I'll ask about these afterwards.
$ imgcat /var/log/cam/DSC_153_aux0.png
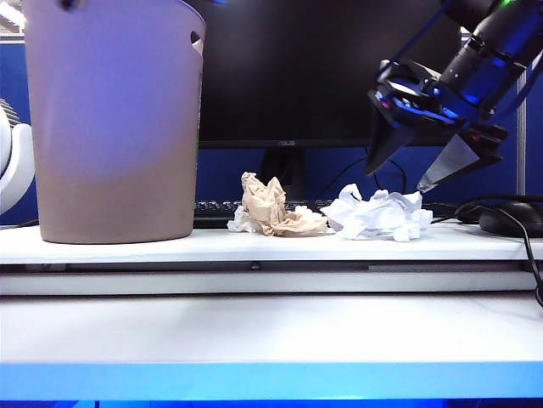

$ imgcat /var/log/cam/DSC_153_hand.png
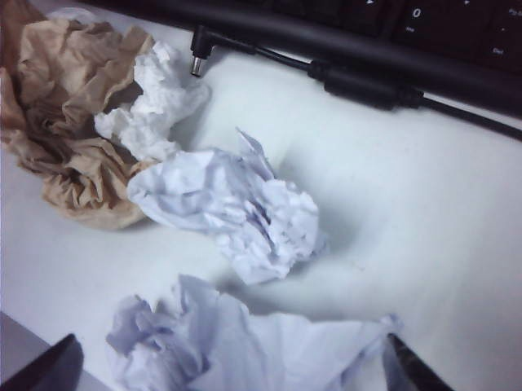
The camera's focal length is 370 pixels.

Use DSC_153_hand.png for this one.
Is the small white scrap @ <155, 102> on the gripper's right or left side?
Left
